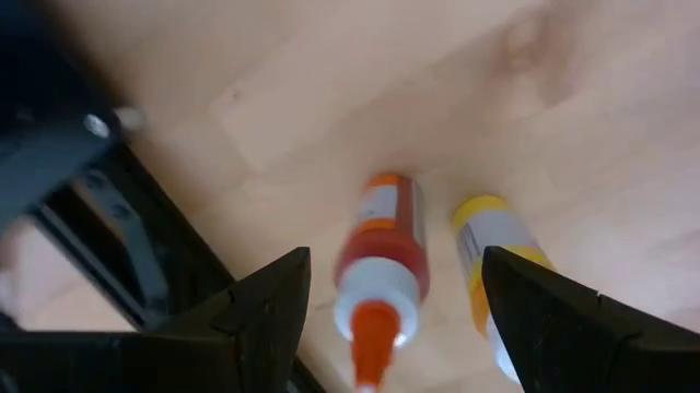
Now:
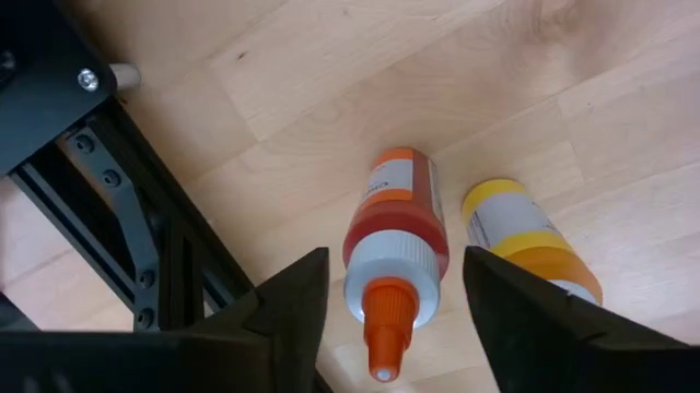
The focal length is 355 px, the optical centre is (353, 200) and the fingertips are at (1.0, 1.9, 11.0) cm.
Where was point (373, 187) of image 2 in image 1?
[361, 215]
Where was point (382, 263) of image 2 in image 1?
[368, 288]
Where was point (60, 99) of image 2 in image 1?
[69, 144]
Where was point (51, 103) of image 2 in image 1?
[60, 147]
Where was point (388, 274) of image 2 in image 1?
[373, 298]
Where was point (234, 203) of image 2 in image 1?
[237, 231]
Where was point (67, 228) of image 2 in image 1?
[80, 262]
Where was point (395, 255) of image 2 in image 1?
[379, 281]
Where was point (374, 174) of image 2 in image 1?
[363, 200]
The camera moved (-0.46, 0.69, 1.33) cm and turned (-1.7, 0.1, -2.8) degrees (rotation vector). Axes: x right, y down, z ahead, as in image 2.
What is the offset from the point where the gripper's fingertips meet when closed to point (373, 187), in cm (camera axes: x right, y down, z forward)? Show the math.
Match in image 1: (361, 215)
Lens distortion: small
Without the rotation = (361, 215) rotated by (1.7, -0.1, 2.8) degrees = (360, 205)
Shift in y = 205 - 187 = 18 px
Pixels from centre = 205 - 200 = 5 px
Depth = (focal length × move down - pixels from centre × move ahead) / shift = (355 × 0.69 - 5 × 1.33) / 18 = (244.95 - 6.65) / 18 = 238.3 / 18 = 13.2 cm
Right of the camera = (x - centre x) × depth / focal length = (373 - 353) × 13.2 / 355 = 0.7 cm
Down from the camera = (y - centre y) × depth / focal length = (187 - 200) × 13.2 / 355 = -0.5 cm
Offset = (right, down, depth) - fingertips = (0.7, -0.5, 13.2) - (1.0, 1.9, 11.0) = (-0.3, -2.4, 2.2) cm
Is that point where the fingertips would close? no
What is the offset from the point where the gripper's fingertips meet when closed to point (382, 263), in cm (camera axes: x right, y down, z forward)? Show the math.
Match in image 1: (368, 288)
Lens distortion: small
Without the rotation = (368, 288) rotated by (1.7, -0.1, 2.8) degrees = (363, 278)
Shift in x = 363 - 382 = -19 px
Pixels from centre = 363 - 353 = 10 px
Depth = (focal length × move right - pixels from centre × move ahead) / shift = (355 × (-0.46) - 10 × 1.33) / (-19) = (-163.3 - 13.3) / (-19) = -176.6 / (-19) = 9.3 cm
Right of the camera = (x - centre x) × depth / focal length = (382 - 353) × 9.3 / 355 = 0.8 cm
Down from the camera = (y - centre y) × depth / focal length = (263 - 200) × 9.3 / 355 = 1.7 cm
Offset = (right, down, depth) - fingertips = (0.8, 1.7, 9.3) - (1.0, 1.9, 11.0) = (-0.2, -0.2, -1.7) cm
Is that point where the fingertips would close? yes
